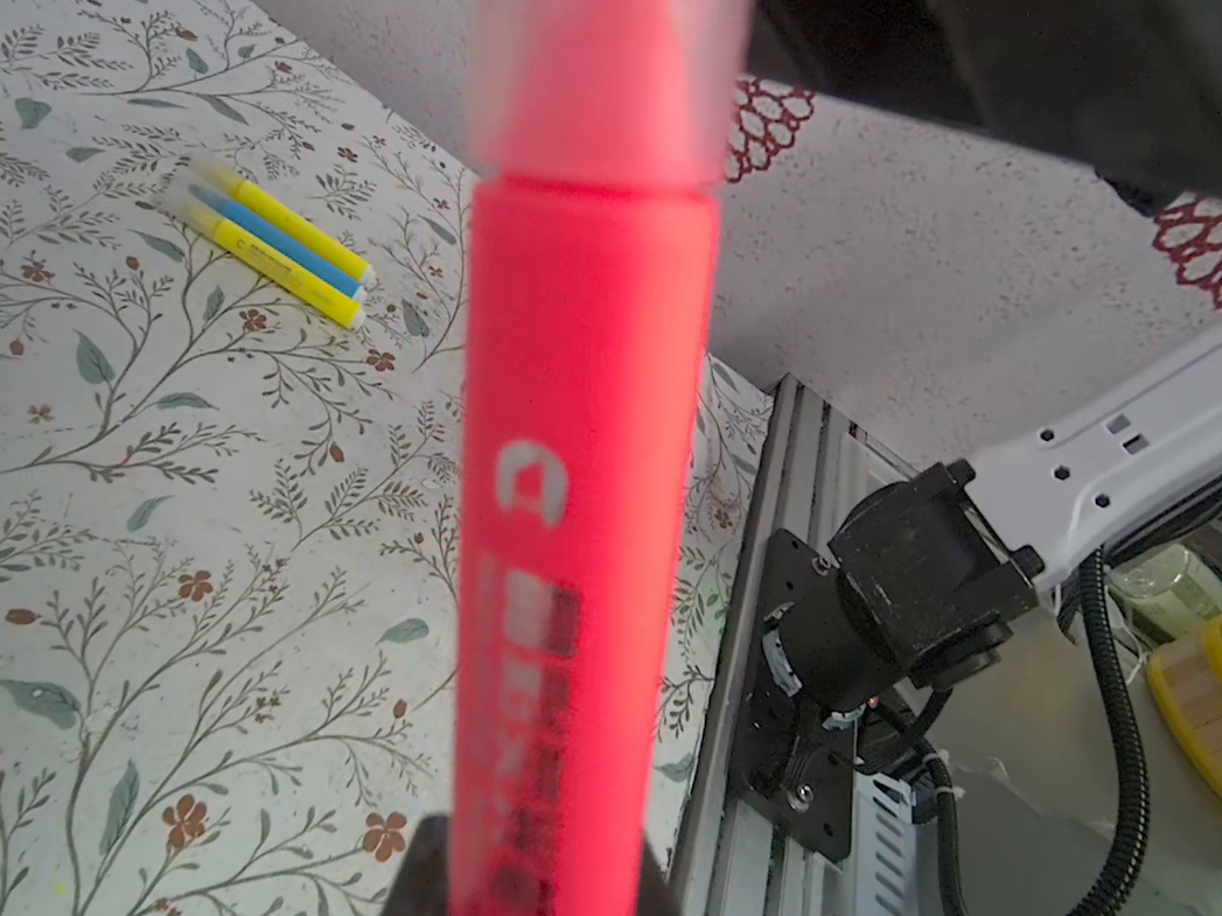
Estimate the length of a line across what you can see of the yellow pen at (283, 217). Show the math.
Actual span ≈ 12.3 cm
Edges: (202, 163), (368, 274)
Apparent span = sqrt((368 - 202)^2 + (274 - 163)^2) = 200 px
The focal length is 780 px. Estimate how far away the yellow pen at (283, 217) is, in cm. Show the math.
Depth = focal length * actual span / apparent span = 780 * 12.3 / 200 = 48.0 cm
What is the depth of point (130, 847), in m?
0.267
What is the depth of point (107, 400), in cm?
37.1
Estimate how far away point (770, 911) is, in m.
0.371
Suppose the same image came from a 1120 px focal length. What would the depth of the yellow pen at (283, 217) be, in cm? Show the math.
Depth = focal length * actual span / apparent span = 1120 * 12.3 / 200 = 68.9 cm
